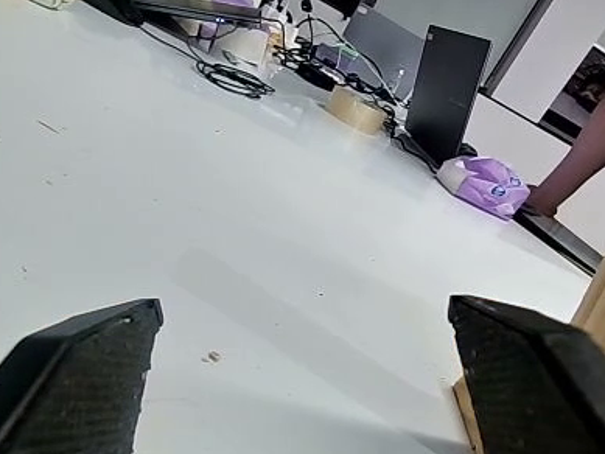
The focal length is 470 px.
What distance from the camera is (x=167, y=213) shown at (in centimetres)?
27.8

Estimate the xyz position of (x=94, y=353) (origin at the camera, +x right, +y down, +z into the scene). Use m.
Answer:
(-0.032, 0.020, 0.070)

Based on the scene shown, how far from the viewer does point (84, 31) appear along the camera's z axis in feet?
1.782

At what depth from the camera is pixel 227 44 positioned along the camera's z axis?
916 mm

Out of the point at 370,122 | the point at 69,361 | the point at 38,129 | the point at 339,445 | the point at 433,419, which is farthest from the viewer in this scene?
the point at 370,122

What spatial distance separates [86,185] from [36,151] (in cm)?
3.6

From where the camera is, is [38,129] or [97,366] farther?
[38,129]

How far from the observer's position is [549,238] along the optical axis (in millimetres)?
855

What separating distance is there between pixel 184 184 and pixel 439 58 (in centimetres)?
93.8

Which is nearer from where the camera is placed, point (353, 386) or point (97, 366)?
point (97, 366)

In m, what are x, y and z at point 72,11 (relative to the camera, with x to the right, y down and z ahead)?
(-0.281, -0.260, 0.601)

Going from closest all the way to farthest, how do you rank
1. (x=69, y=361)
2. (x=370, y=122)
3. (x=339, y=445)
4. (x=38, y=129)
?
(x=69, y=361) < (x=339, y=445) < (x=38, y=129) < (x=370, y=122)

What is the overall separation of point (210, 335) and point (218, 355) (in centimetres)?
1.2

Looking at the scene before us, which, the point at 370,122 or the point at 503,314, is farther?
the point at 370,122

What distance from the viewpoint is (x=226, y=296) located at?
0.771 feet

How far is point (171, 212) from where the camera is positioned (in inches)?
11.12

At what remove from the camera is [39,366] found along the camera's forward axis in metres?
0.061

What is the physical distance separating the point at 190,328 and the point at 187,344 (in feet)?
0.036

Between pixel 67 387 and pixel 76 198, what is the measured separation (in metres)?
0.206

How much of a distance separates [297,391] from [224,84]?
53.5 centimetres

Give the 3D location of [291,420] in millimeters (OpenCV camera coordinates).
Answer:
(-4, 78, 182)

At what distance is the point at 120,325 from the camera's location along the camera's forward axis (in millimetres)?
80

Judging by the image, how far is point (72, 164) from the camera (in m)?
0.275
